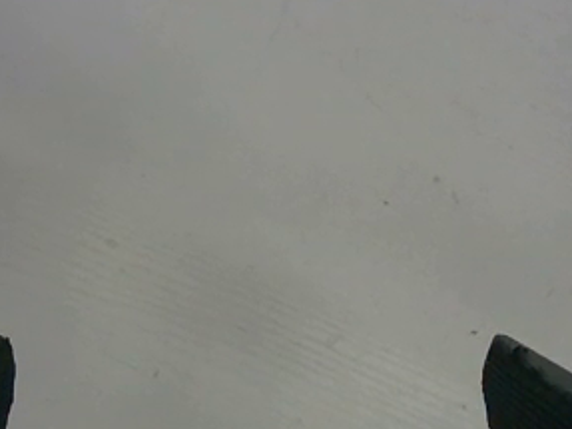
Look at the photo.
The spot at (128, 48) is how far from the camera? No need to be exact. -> I'd estimate 37 centimetres.
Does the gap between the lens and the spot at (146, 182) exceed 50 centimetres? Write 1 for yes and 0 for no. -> 0
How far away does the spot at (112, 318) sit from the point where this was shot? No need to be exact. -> 34 centimetres from the camera.
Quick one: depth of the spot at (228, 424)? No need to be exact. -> Roughly 33 centimetres from the viewpoint.
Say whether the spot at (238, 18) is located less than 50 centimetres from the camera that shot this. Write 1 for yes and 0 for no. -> 1
